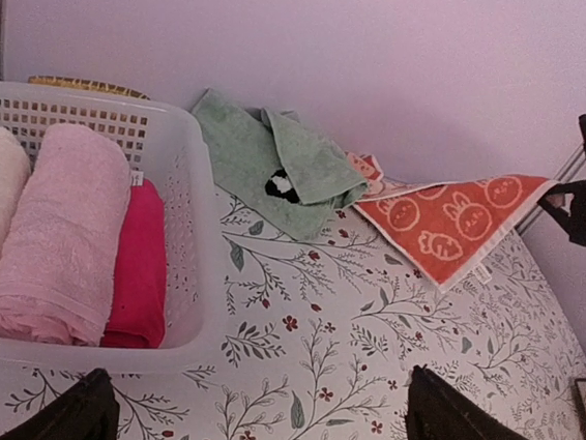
### Which way should the camera turn, left or right, for the cloth at <49, 287> to leave the frame before whatever is at the centre of the current view does?
right

### Would the part of the basket at <158, 137> be in the half of this photo touching the neighbouring image if the neighbour went on the right?
no

